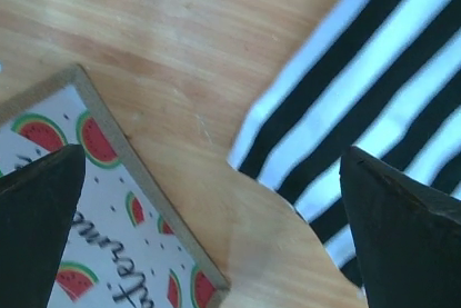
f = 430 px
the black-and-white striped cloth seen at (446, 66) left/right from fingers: Right 5.4 in
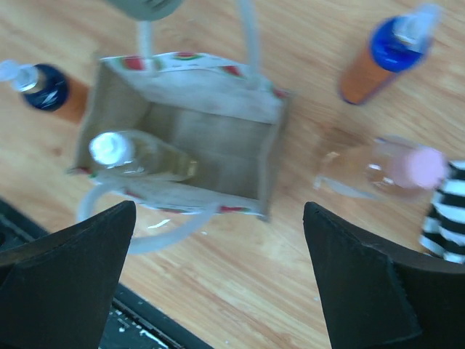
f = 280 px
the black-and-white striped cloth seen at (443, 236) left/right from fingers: Right 11.2 in
